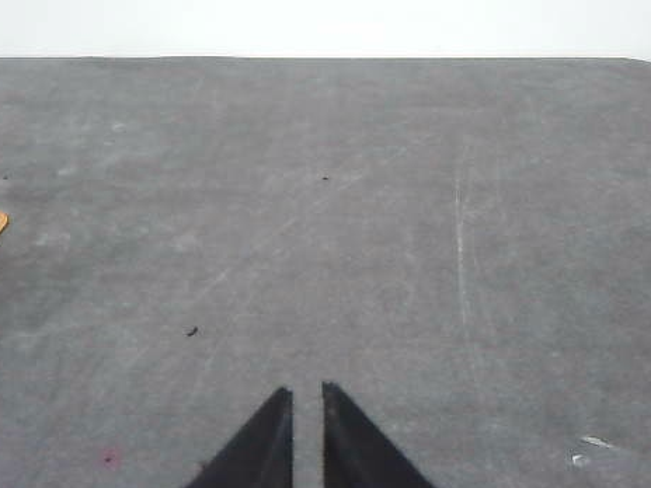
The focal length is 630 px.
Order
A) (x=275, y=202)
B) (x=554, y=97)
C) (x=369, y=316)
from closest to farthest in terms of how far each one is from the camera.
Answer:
(x=369, y=316)
(x=275, y=202)
(x=554, y=97)

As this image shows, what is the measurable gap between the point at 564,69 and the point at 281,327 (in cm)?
50.7

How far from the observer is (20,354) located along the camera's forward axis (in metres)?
0.294

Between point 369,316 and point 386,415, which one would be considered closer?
point 386,415

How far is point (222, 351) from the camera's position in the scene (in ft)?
0.982

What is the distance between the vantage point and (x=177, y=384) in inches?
11.04

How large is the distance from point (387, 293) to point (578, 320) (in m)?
0.097

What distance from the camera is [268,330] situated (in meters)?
0.313

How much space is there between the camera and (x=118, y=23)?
2.209ft

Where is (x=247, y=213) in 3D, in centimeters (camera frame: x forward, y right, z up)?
(40.9, -5.0, 2.0)

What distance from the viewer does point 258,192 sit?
43.4cm

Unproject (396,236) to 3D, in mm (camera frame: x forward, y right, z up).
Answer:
(392, 44, 5)

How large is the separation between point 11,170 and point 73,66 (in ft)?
0.798

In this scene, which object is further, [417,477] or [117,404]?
[117,404]

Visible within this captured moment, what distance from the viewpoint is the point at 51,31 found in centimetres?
67.6

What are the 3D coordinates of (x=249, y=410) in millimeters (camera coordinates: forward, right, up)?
(269, -33, -71)

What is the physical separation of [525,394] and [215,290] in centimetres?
16.3

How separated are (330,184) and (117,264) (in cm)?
16.0

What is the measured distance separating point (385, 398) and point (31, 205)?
10.74 inches

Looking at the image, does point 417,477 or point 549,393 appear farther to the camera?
point 549,393

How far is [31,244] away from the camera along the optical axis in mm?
372

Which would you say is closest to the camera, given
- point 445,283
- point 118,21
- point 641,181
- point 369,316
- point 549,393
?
point 549,393

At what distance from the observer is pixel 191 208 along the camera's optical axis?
415mm
